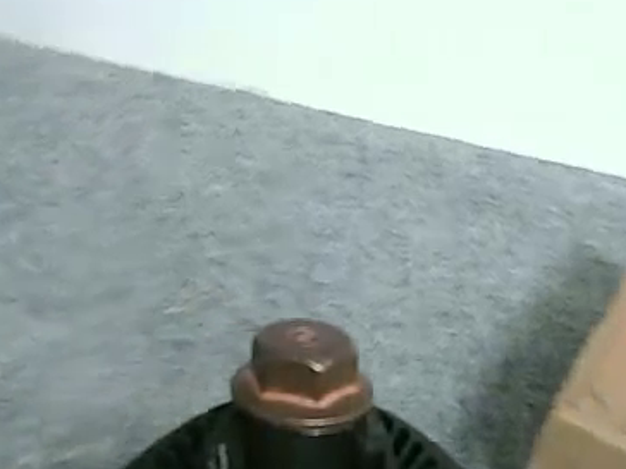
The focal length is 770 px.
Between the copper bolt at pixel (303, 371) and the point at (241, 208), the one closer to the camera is the copper bolt at pixel (303, 371).
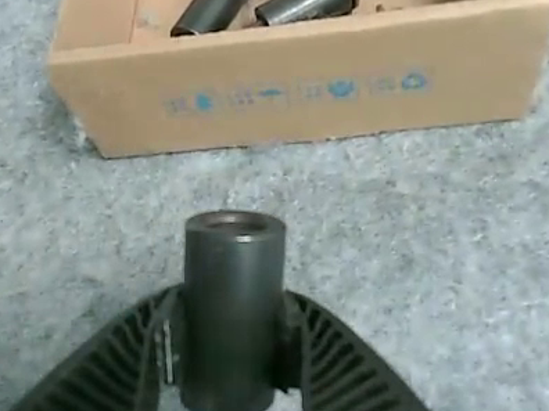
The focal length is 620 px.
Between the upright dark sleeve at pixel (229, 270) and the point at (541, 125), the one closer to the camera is the upright dark sleeve at pixel (229, 270).
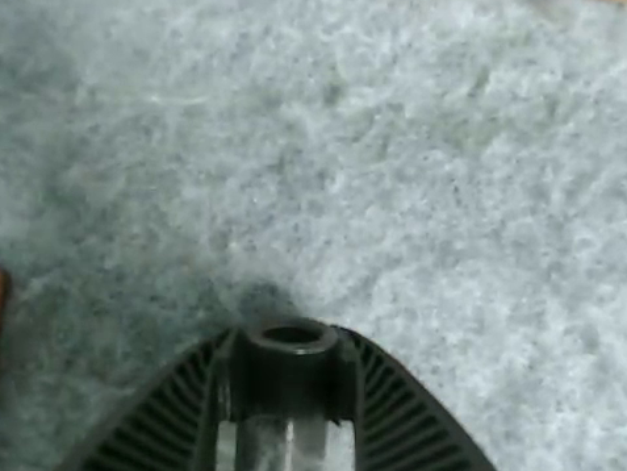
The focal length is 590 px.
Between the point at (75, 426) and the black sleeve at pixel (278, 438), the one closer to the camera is the black sleeve at pixel (278, 438).
